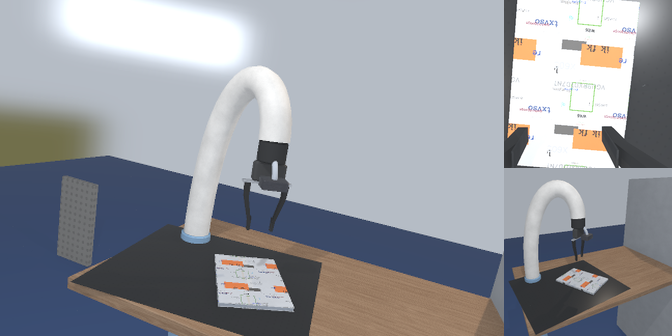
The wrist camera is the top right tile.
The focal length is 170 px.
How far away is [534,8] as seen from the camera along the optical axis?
21.9cm

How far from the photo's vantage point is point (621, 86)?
24.7 centimetres

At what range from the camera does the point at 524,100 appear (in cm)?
22.8

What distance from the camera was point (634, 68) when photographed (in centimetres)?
25.6

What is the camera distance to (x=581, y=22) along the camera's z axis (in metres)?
0.23

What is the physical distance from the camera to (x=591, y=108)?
24.3cm

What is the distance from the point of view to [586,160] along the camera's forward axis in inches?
9.82

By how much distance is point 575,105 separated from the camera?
0.786 feet

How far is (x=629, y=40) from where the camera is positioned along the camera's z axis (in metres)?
0.24
